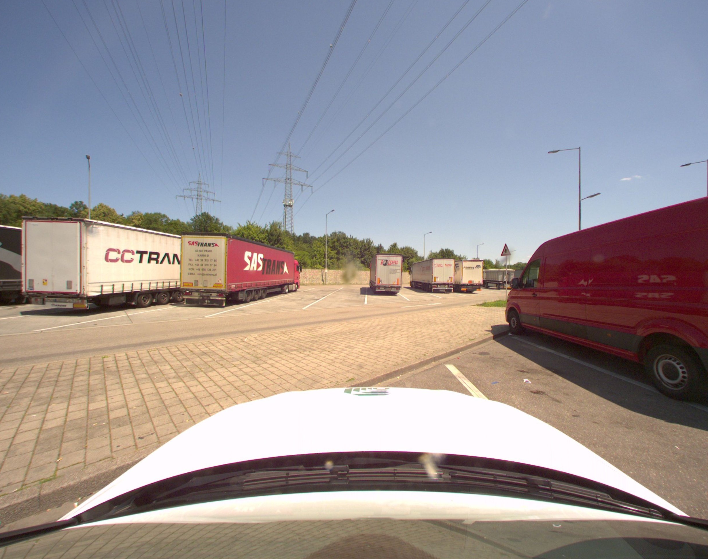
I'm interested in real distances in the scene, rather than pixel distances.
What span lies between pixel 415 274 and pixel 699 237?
39957mm

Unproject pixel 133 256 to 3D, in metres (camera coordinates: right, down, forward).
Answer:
(-10.85, -1.13, 14.16)

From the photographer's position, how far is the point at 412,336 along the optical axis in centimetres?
707

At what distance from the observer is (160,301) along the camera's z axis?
1607 centimetres

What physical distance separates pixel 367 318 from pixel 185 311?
9.53 m

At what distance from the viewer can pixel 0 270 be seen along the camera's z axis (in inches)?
565

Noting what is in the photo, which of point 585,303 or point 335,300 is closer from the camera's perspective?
point 585,303

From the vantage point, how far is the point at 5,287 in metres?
14.5

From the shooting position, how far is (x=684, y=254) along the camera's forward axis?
3.36 meters

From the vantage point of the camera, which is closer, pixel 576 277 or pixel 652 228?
pixel 652 228

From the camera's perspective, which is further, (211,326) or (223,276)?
(223,276)

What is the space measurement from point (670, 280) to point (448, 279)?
28.9 metres

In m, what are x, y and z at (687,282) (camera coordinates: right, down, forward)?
(4.09, 0.03, 3.29)

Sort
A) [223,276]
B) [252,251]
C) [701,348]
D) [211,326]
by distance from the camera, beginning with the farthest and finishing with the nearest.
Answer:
[252,251] > [223,276] > [211,326] > [701,348]

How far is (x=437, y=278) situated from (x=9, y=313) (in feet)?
102

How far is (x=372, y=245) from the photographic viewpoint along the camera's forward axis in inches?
2497

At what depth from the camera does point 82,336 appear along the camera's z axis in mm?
8170

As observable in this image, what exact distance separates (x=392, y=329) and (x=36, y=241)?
49.0ft

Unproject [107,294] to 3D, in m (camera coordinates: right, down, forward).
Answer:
(-11.01, 0.65, 12.89)

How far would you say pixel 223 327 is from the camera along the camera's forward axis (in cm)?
941

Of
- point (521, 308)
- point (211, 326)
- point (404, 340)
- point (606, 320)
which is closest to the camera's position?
point (606, 320)

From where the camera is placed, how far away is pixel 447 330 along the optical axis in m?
7.85

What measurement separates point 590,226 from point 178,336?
9998mm
